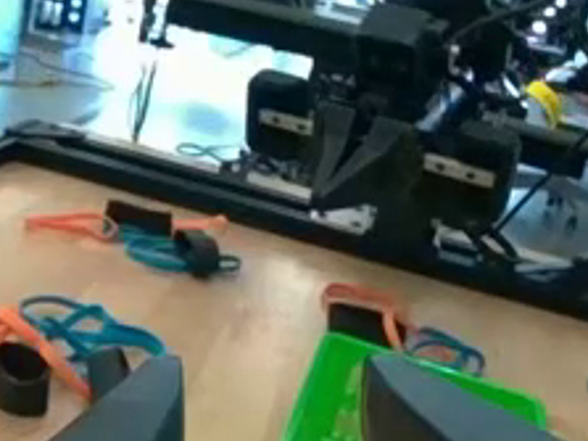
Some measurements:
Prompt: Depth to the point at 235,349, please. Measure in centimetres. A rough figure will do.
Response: Around 53 centimetres.

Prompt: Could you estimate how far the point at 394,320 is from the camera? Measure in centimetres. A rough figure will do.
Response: Around 61 centimetres.

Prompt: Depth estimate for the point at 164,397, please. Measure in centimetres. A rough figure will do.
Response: Around 9 centimetres.

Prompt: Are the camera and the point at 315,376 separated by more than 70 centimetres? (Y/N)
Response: N.

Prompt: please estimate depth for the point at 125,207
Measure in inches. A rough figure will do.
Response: Around 27 inches.

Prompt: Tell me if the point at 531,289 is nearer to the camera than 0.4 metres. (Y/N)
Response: N.

